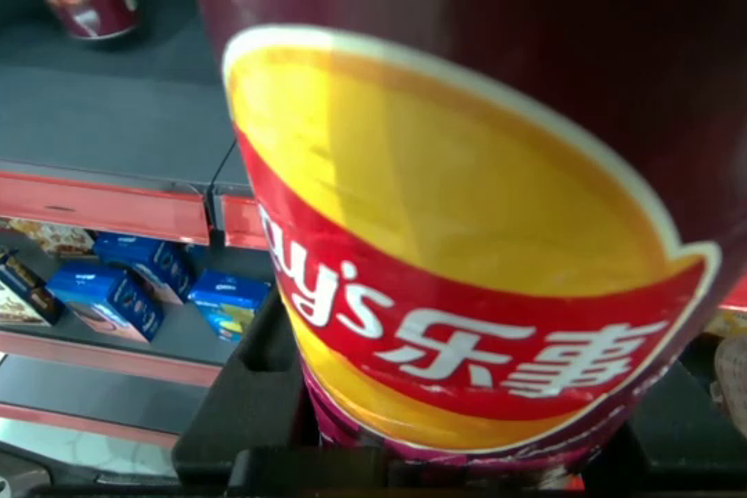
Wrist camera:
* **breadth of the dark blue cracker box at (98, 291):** 154 mm
